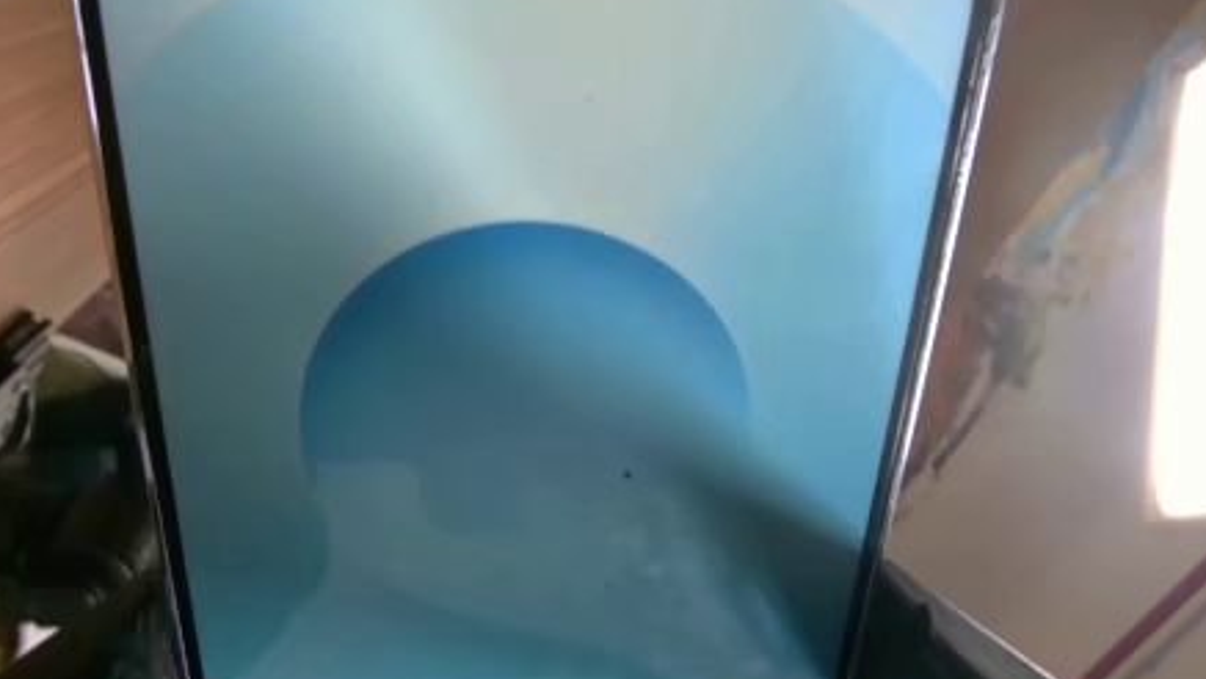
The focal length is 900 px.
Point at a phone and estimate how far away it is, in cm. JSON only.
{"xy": [536, 125], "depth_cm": 7.4}
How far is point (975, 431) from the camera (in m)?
2.960
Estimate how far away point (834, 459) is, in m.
0.084
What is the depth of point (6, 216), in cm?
50.1
